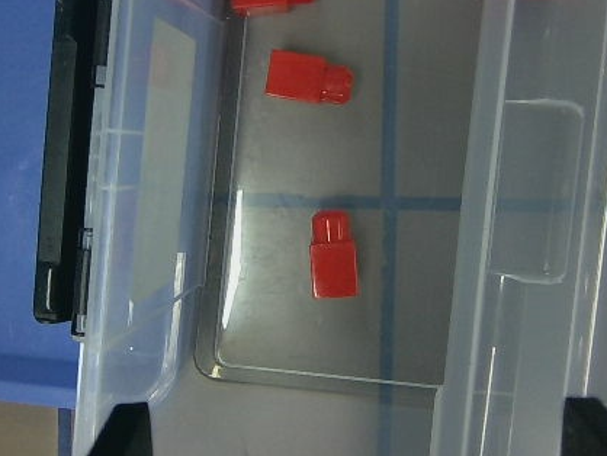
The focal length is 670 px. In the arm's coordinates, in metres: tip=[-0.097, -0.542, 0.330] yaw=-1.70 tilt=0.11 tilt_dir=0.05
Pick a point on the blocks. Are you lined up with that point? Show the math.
Blocks: pixel (333, 251)
Going straight down, the gripper lands at: (331, 256)
Offset right in the image ~ 0.002 m
Offset up in the image ~ 0.003 m
Image right, in the arm's axes = (cos(yaw), sin(yaw)) = (cos(-1.70), sin(-1.70)) = (-0.129, -0.992)
Image up, in the arm's axes = (-sin(yaw), cos(yaw)) = (0.992, -0.129)
Move = offset right * image right + offset up * image up = 0.002 * (-0.129, -0.992) + 0.003 * (0.992, -0.129) = (0.003, -0.002) m
Goal = tip + move = (-0.097, -0.542) + (0.003, -0.002) = (-0.094, -0.544) m
Length of the move = sqrt(0.003**2 + (-0.002)**2) = 0.004 m
Lined up (within 0.02 m)? 0.004 < 0.02, so yes
